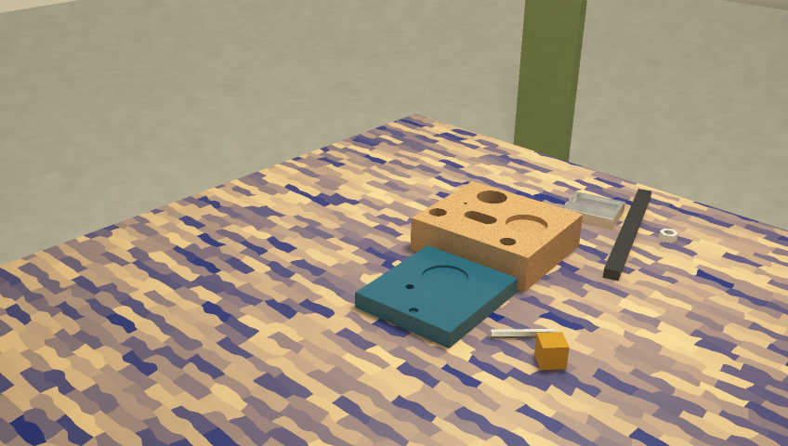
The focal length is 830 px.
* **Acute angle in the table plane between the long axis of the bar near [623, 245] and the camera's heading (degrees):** 23
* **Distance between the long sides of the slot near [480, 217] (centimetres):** 2.2
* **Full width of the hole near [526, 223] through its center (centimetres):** 5.1
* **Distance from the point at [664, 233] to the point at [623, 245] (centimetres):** 7.3
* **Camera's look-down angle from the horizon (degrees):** 27
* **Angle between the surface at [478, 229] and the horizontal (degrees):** 0
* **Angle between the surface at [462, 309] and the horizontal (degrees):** 0
